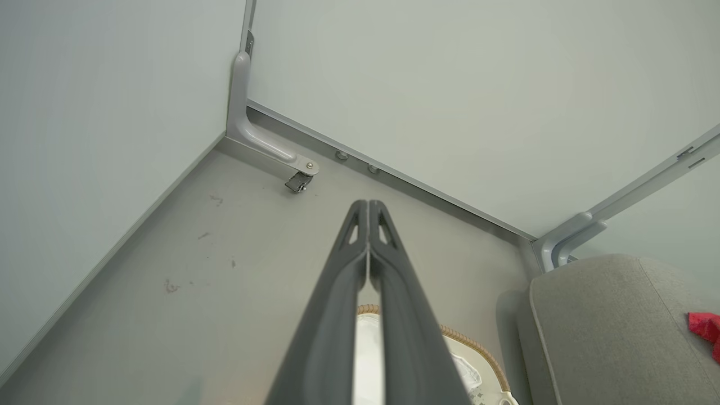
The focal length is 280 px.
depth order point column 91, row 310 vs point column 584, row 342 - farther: Point column 584, row 342
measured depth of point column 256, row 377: 40.2 centimetres
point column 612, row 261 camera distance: 50.2 centimetres
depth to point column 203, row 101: 41.8 centimetres
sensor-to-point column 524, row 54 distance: 49.8 centimetres
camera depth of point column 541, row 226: 79.8 centimetres
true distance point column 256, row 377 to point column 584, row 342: 55.5 centimetres
